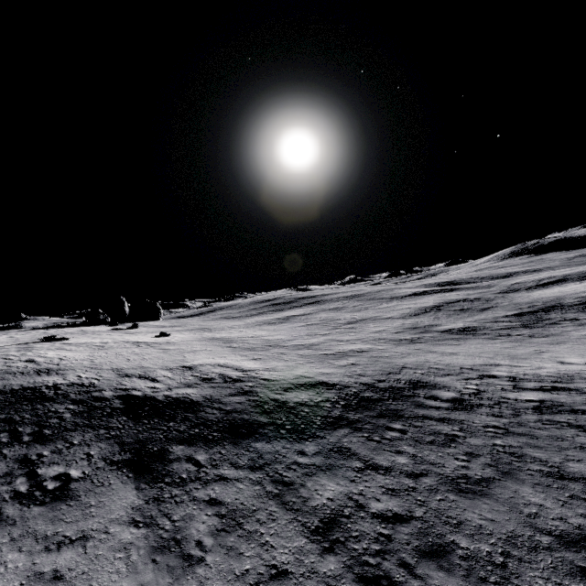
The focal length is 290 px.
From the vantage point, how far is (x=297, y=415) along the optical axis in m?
15.0

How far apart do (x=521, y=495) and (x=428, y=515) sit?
9.61ft

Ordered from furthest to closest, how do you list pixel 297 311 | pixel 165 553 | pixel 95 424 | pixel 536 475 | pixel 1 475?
1. pixel 297 311
2. pixel 95 424
3. pixel 1 475
4. pixel 536 475
5. pixel 165 553

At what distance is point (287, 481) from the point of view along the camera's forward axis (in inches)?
410

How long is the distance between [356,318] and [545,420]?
3436 centimetres

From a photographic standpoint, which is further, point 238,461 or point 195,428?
point 195,428

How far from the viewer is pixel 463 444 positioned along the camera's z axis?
11.3m

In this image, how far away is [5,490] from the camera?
33.2ft

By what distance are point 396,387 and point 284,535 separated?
35.7 feet

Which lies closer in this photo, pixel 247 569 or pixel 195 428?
pixel 247 569

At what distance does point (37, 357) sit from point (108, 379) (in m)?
8.89

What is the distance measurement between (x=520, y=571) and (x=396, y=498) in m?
3.14

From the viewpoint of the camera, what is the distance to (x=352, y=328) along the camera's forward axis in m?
37.6

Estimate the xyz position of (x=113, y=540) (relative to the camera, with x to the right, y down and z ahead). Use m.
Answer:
(-5.15, 7.09, 8.39)

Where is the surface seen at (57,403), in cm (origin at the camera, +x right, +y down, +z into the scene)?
(-1304, 610, 1620)

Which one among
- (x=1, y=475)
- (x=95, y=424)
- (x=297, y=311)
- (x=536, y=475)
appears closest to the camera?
(x=536, y=475)

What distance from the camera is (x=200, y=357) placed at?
26.2 m

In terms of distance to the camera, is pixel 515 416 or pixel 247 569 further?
pixel 515 416

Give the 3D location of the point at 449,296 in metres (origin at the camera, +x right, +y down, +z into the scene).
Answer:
(28.82, 0.59, 54.09)

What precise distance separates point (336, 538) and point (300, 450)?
13.6 ft

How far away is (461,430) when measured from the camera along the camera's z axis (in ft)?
39.8

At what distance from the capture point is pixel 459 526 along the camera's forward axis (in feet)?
26.1

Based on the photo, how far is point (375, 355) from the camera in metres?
23.7
